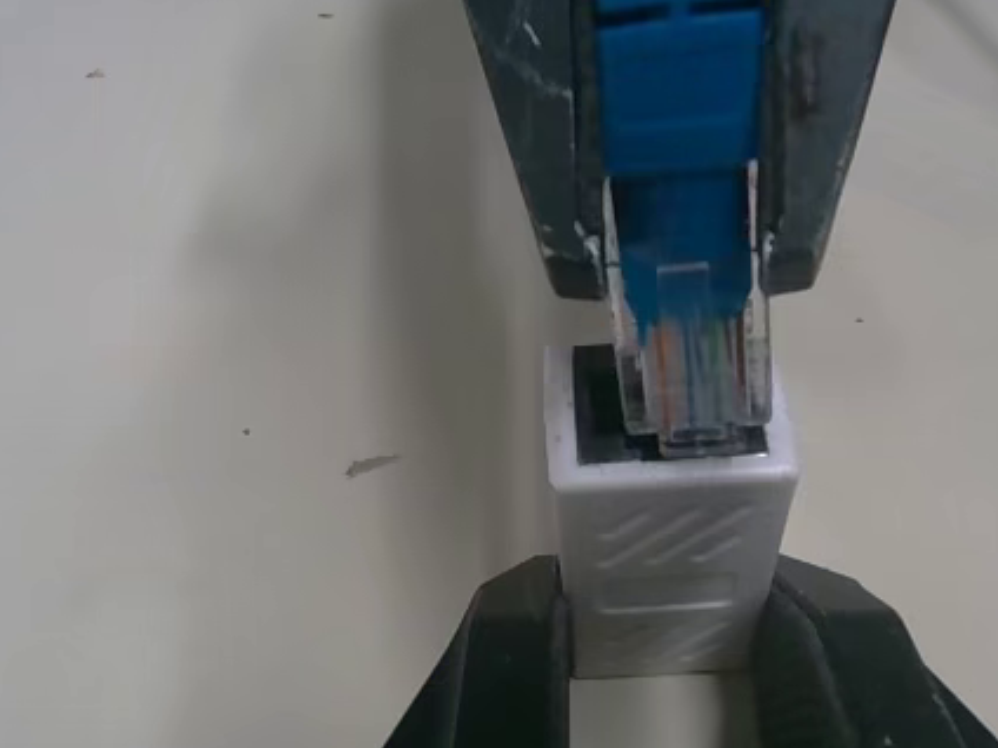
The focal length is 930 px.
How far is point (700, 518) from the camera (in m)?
0.078
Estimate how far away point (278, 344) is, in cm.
13.9
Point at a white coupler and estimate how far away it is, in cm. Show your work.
Location: (672, 551)
Endpoints: (557, 513), (792, 500)
Size in pixels = √((792 - 557)² + (513 - 500)²) = 235 px
Actual size ≈ 2.0 cm
Distance from the camera = focal length × actual size / size in pixels = 930 × 2.0 / 235 = 7.9 cm
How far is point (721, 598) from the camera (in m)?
0.088
